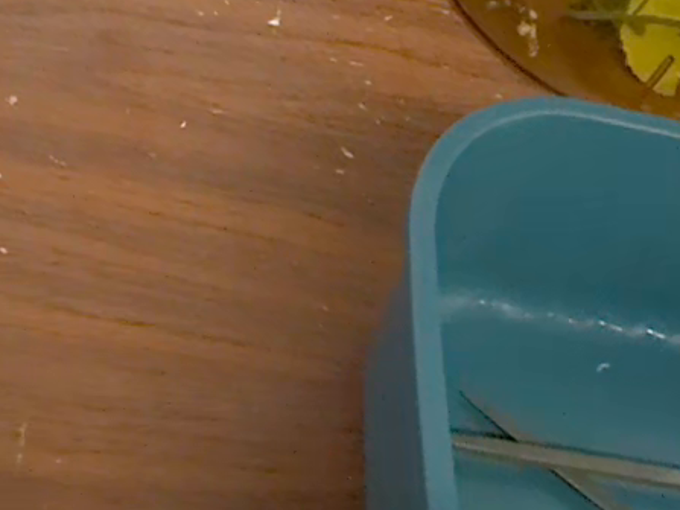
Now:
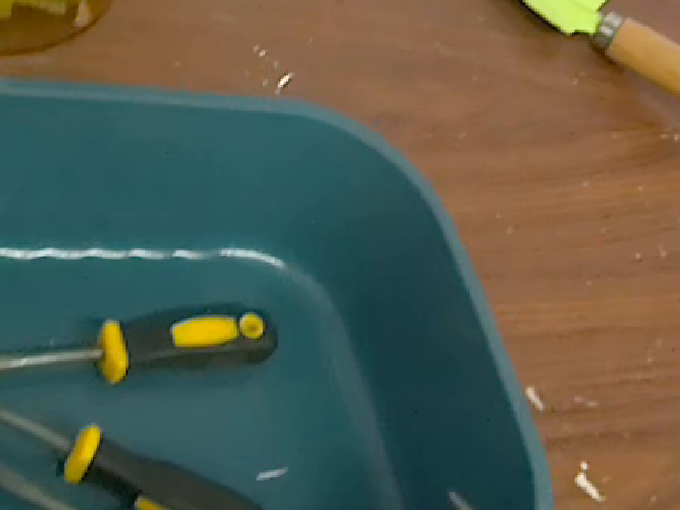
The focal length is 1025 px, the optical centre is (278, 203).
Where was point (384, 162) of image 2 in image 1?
out of view
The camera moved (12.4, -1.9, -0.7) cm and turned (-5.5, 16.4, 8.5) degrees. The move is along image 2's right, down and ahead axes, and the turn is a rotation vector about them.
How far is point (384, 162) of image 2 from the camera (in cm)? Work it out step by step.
In image 1: out of view, so can't triangulate
Estimated depth ≈ 34.0 cm
